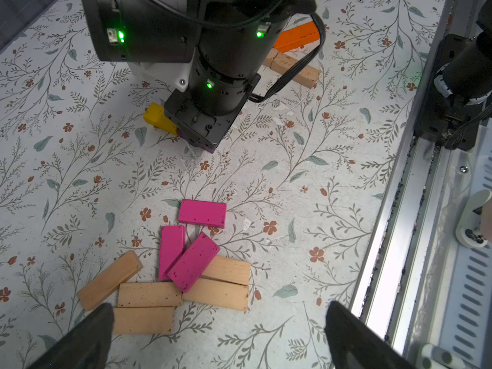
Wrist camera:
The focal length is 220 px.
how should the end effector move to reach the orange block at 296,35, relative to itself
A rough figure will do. right by 134 mm, up by 143 mm, forward by 374 mm
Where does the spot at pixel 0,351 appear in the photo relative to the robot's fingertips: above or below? below
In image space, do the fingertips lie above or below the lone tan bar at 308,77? below
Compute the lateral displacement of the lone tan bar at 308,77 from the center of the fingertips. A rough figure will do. right by 142 mm
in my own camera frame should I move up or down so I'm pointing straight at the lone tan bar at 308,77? up
